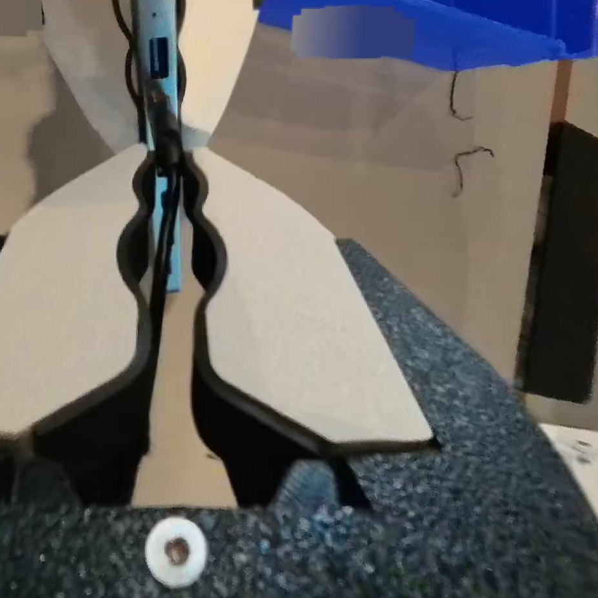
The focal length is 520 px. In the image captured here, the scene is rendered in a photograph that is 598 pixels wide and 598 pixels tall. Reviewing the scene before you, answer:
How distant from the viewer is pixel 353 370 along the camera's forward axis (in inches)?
3.12

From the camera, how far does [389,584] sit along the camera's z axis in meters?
0.058

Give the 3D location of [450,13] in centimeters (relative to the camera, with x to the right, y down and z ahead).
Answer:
(8.3, -16.1, 29.3)

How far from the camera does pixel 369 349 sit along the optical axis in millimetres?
83

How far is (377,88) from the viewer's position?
40.7cm

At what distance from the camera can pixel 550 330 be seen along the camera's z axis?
56.5 cm

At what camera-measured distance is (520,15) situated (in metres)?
0.404

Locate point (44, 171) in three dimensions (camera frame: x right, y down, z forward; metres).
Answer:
(-0.144, -0.072, 0.266)

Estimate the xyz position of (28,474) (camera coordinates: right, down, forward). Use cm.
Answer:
(-3.1, 2.0, 5.9)

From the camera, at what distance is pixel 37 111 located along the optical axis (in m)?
0.257

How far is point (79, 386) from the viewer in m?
0.068

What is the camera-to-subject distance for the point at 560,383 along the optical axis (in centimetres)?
58.0
